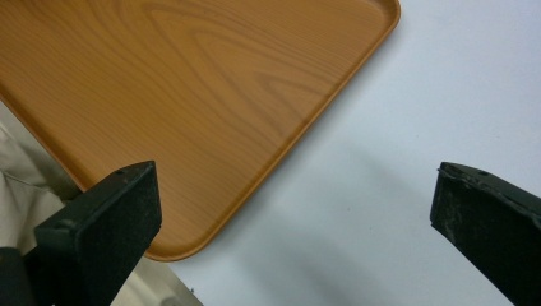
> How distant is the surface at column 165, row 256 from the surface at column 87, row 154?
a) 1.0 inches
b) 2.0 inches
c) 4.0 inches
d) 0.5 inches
c) 4.0 inches
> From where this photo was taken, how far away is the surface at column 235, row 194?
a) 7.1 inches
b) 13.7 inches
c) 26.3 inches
a) 7.1 inches
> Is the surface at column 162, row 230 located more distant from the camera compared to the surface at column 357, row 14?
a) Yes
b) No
b) No
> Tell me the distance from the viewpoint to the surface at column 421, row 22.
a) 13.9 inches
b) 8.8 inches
b) 8.8 inches
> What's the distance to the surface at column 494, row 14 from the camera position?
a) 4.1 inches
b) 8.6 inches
b) 8.6 inches
